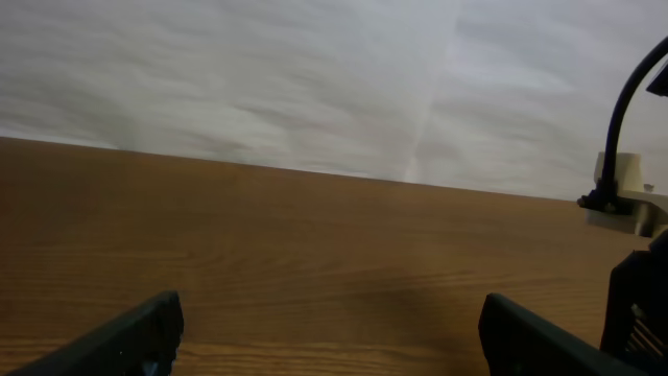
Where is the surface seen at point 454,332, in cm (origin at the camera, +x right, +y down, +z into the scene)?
(14.2, 16.0, 37.4)

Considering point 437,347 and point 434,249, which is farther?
point 434,249

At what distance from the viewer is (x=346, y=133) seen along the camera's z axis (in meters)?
0.643

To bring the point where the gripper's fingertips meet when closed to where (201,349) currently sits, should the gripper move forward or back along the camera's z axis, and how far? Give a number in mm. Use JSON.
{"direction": "forward", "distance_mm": 210}

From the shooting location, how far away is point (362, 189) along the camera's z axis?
0.645 meters

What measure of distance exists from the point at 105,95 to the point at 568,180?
93.3 centimetres

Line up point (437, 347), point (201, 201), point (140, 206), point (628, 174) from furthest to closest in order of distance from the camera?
point (201, 201) → point (140, 206) → point (437, 347) → point (628, 174)

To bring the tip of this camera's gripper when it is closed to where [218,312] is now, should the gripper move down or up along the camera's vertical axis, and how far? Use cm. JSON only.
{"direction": "down", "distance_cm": 9.1}

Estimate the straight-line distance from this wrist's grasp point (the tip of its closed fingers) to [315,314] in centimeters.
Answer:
28.6

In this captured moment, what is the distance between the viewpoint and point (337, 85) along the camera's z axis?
596 millimetres

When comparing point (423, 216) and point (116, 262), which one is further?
point (423, 216)

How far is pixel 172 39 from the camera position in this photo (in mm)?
536

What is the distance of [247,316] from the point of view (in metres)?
0.346

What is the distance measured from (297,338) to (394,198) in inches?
14.17

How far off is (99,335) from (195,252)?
1.206ft

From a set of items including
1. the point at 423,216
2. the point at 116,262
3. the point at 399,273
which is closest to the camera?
the point at 116,262

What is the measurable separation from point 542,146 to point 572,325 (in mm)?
402

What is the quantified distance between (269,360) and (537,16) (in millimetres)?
654

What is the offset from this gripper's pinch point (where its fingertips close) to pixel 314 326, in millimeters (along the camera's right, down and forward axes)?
(-12, 107, 253)

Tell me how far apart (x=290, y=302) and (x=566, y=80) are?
636 mm

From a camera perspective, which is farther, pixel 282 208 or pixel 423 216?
pixel 423 216

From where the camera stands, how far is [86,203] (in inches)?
18.35

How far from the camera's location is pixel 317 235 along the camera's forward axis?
0.493 m

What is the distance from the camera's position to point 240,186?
0.580m

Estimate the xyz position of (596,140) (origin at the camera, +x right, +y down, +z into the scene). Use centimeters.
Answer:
(55.9, -10.0, 69.3)

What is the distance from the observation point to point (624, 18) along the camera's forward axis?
0.574 m

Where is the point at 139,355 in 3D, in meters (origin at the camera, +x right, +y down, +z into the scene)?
(-0.046, 0.041, 0.083)
